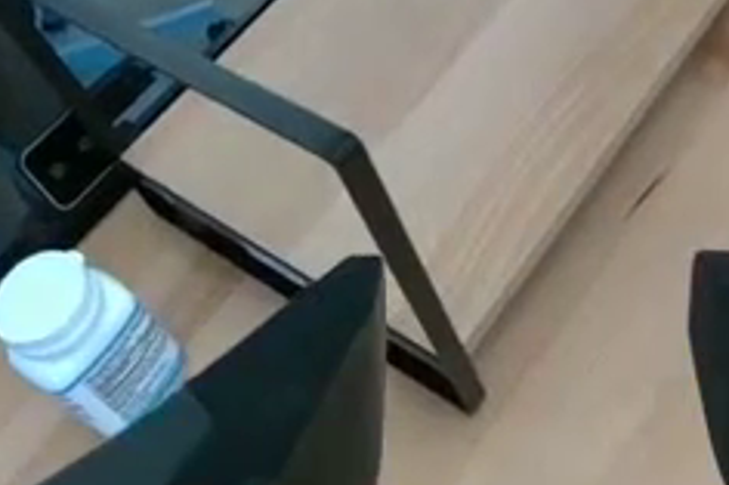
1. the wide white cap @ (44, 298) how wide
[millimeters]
The wide white cap @ (44, 298): about 40 millimeters.
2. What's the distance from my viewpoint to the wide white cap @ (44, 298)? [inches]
The depth is 15.0 inches.
